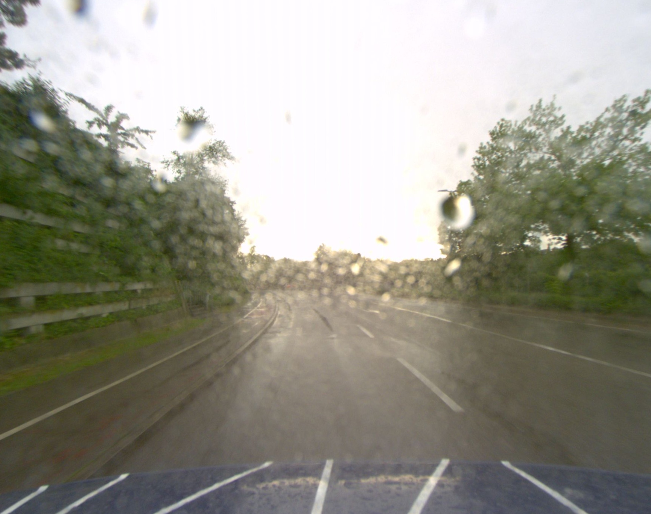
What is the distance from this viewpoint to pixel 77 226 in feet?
31.7

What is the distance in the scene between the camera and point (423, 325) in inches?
444

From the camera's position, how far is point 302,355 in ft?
26.8

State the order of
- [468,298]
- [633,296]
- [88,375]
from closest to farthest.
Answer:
[88,375]
[633,296]
[468,298]

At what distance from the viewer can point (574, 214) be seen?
46.4 feet

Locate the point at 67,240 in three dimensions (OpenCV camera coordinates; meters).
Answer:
(-6.48, -0.37, 8.82)

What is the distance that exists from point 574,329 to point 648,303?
320cm

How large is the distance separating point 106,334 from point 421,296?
72.6 feet

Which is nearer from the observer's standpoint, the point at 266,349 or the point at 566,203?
the point at 266,349

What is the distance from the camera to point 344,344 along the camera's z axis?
862 centimetres

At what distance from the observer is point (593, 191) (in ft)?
42.2

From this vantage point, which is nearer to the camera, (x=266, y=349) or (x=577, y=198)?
(x=266, y=349)

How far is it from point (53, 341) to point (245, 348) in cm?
399

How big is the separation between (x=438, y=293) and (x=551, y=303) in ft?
38.0

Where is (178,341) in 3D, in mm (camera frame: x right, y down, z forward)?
(-4478, 2596, 10309)

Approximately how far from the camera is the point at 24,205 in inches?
310

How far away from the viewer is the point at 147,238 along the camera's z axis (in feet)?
49.8

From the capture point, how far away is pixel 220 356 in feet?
25.9

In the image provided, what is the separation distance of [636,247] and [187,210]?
24454 millimetres

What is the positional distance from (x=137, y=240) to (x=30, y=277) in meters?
6.89

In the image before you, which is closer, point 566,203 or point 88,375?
point 88,375

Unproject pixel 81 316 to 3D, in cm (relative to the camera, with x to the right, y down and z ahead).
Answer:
(-589, 146, 828)

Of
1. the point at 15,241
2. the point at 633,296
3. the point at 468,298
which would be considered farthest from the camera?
the point at 468,298
